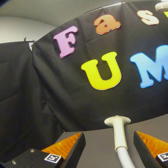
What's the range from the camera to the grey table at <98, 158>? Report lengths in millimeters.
225 mm

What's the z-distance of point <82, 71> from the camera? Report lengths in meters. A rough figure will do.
0.87 m

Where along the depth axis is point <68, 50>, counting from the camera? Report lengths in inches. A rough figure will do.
35 in

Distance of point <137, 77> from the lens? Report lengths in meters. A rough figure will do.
0.71 m

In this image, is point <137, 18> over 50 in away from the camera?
no

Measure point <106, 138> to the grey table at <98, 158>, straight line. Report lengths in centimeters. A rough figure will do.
10 cm

